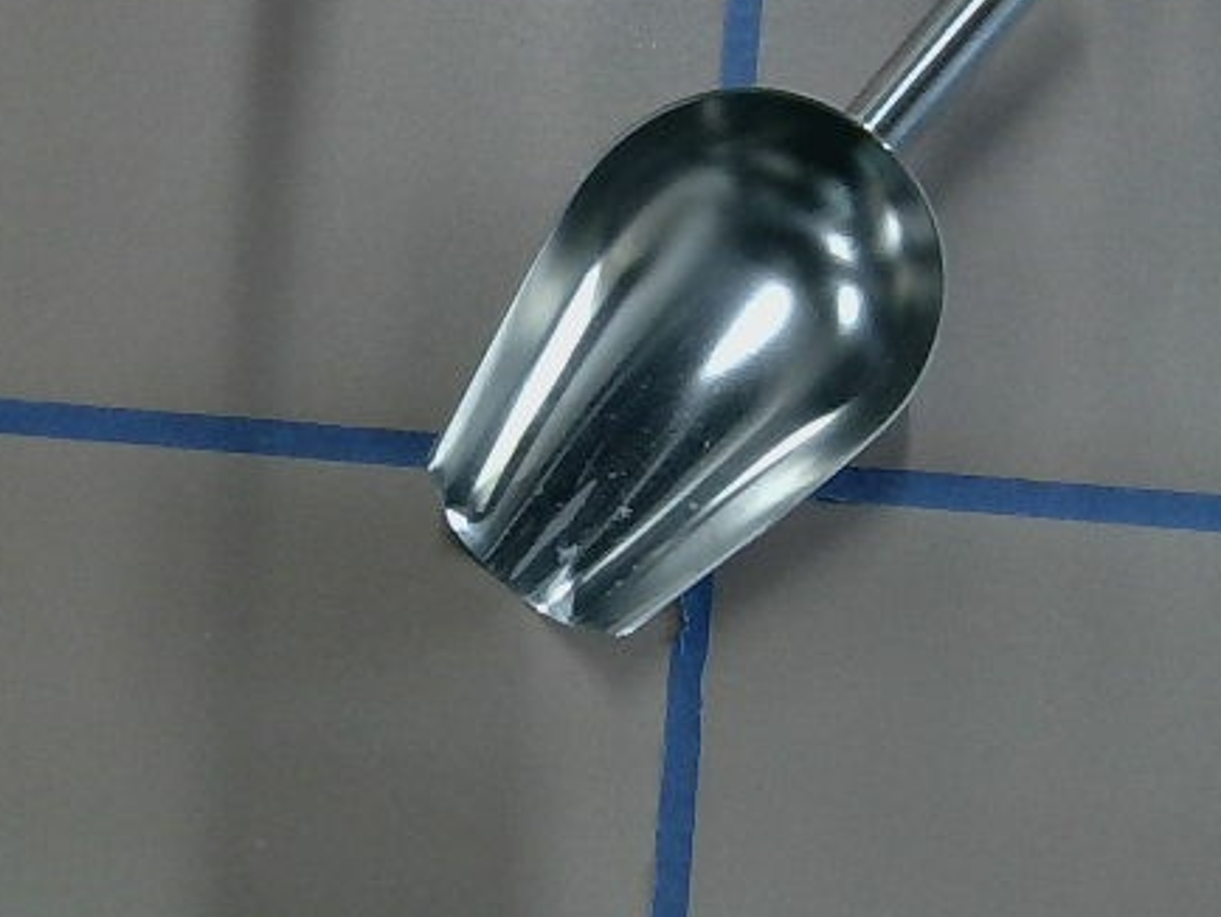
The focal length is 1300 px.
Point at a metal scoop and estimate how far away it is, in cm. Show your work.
Position in the image: (718, 327)
Edge pixels: (711, 94), (938, 321)
Span in pixels = √((938 − 711)² + (321 − 94)²) = 321 px
Physical span ≈ 7.9 cm
Distance from the camera = focal length × physical span ÷ span in pixels = 1300 × 7.9 ÷ 321 = 32.0 cm
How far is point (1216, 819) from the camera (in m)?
0.344
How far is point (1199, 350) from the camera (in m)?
0.353
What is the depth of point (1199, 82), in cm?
35.8
